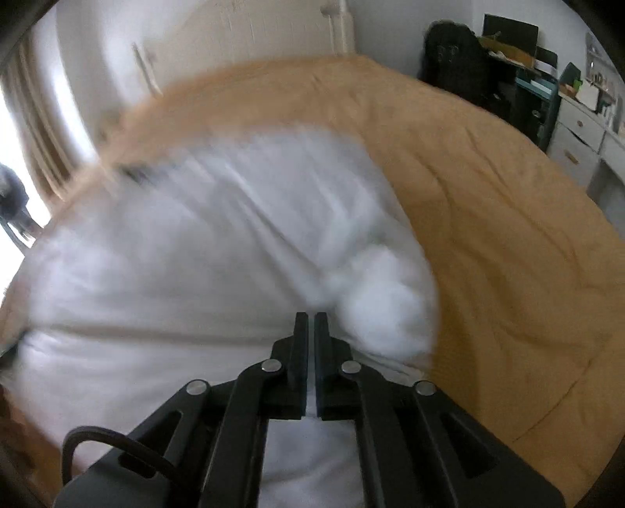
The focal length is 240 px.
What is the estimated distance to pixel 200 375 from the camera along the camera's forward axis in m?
0.111

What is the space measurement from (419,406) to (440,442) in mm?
15

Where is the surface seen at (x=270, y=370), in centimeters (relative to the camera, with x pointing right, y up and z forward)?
(-1.4, -3.5, 7.1)

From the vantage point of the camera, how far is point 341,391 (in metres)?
0.067

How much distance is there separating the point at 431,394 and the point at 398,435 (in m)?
0.022

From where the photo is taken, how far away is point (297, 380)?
0.229 feet

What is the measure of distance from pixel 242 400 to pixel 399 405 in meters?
0.046

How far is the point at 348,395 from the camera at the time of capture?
6.5 centimetres

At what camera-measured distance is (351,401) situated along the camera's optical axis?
0.062 meters

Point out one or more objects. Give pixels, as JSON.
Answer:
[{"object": "cluttered desk", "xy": [577, 109]}, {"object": "pale headboard", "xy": [254, 35]}, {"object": "orange-tan cover", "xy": [508, 234]}, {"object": "dark chair", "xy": [453, 58]}]

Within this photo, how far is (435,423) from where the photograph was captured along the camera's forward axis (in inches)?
1.82

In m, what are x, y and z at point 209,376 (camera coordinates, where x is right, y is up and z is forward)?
(-0.056, -0.063, 0.110)

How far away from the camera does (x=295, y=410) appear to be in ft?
0.199

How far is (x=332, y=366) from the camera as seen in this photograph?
0.076 metres
